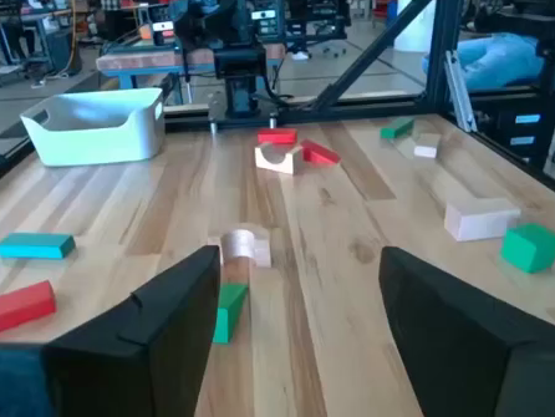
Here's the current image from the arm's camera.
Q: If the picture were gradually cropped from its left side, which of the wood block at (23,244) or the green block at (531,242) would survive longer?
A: the green block
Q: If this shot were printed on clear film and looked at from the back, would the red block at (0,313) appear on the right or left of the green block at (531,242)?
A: right
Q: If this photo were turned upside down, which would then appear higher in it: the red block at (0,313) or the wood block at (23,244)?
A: the red block
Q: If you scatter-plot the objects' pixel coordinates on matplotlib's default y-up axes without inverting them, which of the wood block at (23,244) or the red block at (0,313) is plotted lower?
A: the wood block
